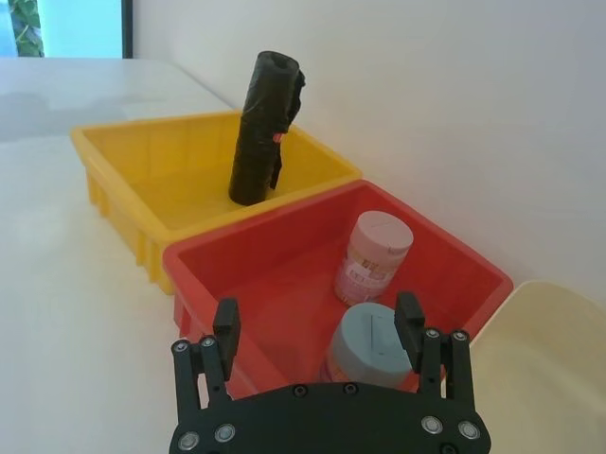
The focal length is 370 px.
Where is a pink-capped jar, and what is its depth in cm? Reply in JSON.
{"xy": [382, 238], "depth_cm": 30.0}
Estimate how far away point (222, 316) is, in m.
0.161
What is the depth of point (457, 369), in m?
0.138
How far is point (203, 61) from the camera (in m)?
0.666
